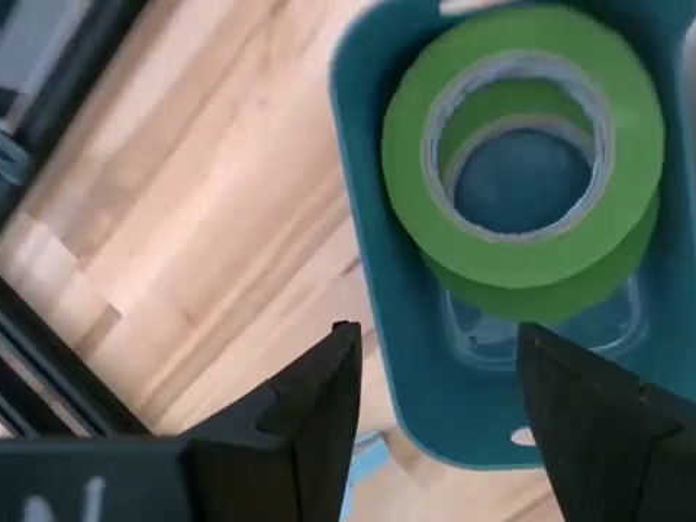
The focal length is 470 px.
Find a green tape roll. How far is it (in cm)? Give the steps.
Pixel: (516, 41)
Edge pixels: (383, 168), (663, 133)
Apparent span = √((663 - 383)² + (168 - 133)²) = 282 px
Physical span ≈ 11.9 cm
Distance = focal length × physical span / apparent span = 470 × 11.9 / 282 = 19.8 cm
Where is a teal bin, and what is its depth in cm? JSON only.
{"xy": [456, 390], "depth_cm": 25.0}
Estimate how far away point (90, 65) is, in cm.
29.5
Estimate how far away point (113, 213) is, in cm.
32.1
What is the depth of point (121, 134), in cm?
30.9
